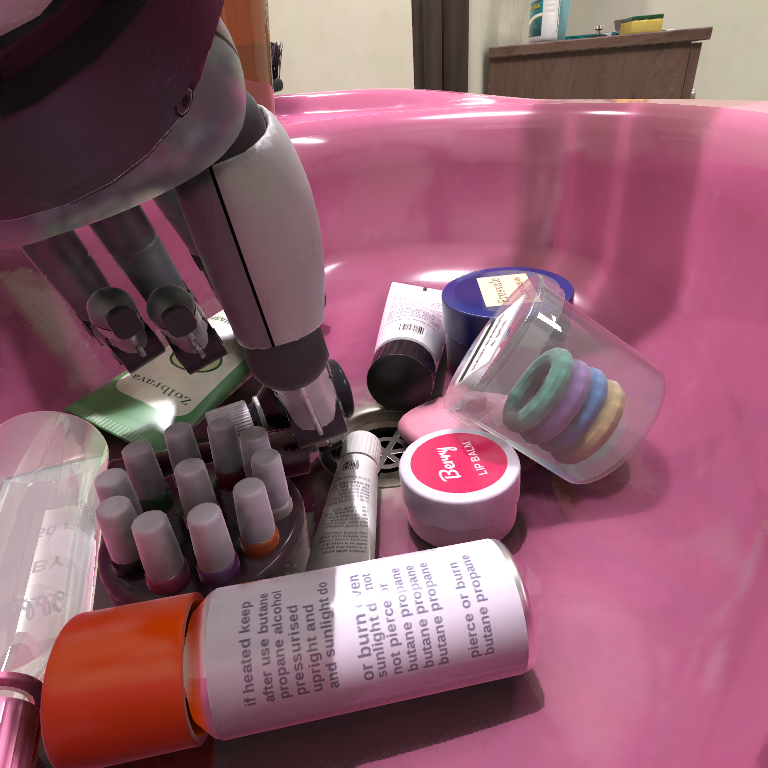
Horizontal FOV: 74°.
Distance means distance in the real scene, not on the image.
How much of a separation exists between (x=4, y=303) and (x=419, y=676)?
18.2 cm

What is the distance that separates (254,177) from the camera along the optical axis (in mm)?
106

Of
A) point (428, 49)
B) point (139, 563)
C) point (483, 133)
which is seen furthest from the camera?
point (428, 49)

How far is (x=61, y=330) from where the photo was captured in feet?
0.65

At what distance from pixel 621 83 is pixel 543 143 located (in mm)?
1077

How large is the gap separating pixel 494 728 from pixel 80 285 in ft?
0.54

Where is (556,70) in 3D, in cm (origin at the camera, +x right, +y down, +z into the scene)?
(39.2, -71.3, 116.1)

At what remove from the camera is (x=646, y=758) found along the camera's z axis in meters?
0.10

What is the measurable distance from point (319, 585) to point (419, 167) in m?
0.28

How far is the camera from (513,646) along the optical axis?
4.27 inches

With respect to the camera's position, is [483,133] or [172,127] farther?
[483,133]

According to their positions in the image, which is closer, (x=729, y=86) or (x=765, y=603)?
(x=765, y=603)

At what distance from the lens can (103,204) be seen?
78 millimetres

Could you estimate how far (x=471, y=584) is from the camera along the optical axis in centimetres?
11.2

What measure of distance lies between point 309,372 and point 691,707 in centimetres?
10.8

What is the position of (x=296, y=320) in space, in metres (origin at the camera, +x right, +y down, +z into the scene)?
(-0.021, -0.015, 0.123)

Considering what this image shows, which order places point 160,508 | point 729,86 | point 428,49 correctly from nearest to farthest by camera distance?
1. point 160,508
2. point 428,49
3. point 729,86

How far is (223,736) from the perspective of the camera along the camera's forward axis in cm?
10.4

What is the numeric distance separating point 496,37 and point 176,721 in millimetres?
1549

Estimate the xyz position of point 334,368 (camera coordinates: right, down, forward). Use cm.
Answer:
(-2.0, -0.6, 20.9)

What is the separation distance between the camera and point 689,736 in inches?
3.74

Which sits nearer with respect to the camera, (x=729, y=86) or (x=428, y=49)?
(x=428, y=49)

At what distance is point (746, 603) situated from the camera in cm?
10.9
